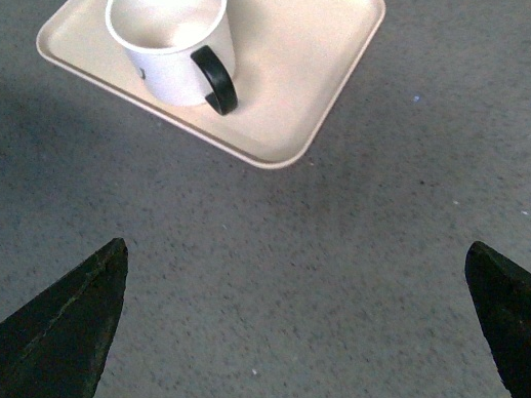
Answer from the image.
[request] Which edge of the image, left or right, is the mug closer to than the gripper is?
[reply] left
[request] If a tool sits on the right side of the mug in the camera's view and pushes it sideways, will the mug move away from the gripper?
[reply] yes
